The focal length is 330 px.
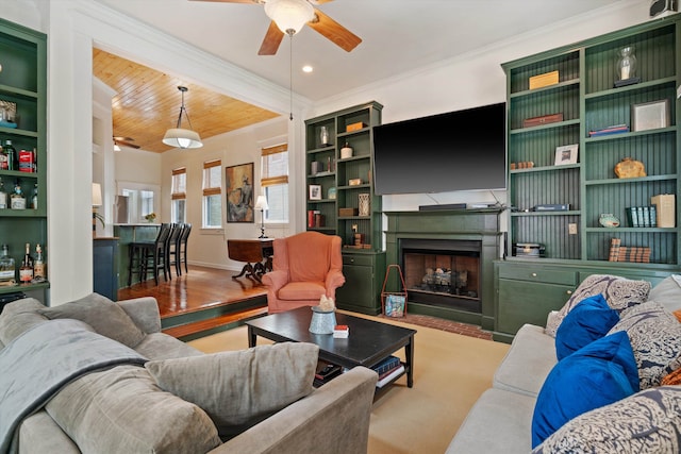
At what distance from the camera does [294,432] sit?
2.73ft

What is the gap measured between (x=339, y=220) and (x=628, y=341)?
3989 millimetres

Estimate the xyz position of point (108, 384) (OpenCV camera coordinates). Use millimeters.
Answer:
(-588, 399, 836)

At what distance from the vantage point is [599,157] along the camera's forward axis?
3.13 meters

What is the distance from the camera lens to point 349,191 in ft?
16.1

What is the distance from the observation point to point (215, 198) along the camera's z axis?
7688mm

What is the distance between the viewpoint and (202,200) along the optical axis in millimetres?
7879

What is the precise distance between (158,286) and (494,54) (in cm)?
559

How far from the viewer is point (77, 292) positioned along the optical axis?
2879mm

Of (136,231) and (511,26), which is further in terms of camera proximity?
(136,231)

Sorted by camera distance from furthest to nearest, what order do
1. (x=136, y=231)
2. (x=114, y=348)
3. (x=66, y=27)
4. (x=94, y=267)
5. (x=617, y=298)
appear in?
1. (x=136, y=231)
2. (x=94, y=267)
3. (x=66, y=27)
4. (x=617, y=298)
5. (x=114, y=348)

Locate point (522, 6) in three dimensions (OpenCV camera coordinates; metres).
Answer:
(1.66, -2.00, 3.01)

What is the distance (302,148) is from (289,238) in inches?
68.2

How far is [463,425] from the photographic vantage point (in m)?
1.25

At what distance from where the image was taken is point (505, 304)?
10.6 ft

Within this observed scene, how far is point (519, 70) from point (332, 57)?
2.05 metres

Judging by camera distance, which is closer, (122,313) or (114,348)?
(114,348)

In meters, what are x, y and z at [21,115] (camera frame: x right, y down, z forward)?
(-2.76, -0.97, 2.87)

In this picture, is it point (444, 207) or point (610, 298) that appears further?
point (444, 207)

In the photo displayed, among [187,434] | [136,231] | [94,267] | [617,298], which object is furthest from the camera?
[136,231]

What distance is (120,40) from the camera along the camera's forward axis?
10.3 ft

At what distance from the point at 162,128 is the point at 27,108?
415 centimetres

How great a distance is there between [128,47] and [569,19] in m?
4.30
